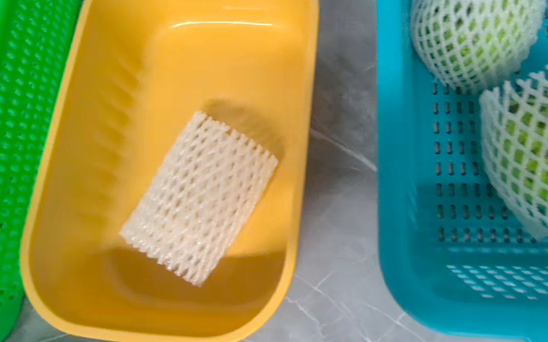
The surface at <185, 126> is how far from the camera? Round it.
32 cm
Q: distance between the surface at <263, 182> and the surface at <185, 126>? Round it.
8 cm
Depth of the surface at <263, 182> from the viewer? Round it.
28 cm
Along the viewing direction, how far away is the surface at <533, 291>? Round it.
17 cm
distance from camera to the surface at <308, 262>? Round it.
27 cm
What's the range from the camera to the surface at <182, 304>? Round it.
28 cm
